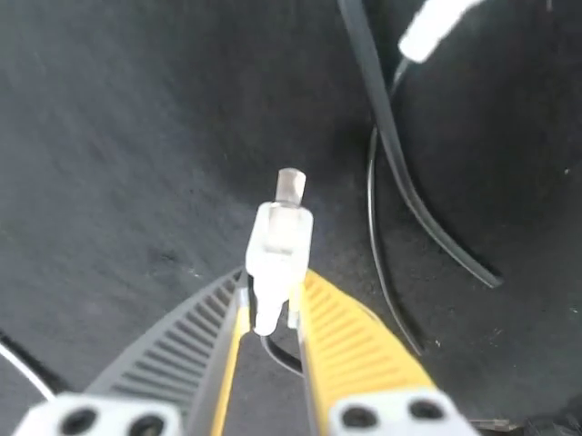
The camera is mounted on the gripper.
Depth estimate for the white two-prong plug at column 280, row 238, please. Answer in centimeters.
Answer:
Around 10.5 cm.
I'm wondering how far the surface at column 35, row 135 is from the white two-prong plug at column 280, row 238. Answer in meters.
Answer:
Around 0.072 m.
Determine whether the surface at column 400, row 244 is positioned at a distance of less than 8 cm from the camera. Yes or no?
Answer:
No.
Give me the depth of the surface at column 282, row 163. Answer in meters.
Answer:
Around 0.122 m.
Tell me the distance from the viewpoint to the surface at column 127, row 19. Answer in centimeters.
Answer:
Around 9.7 cm.
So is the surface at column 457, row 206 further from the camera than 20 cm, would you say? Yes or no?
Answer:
No.
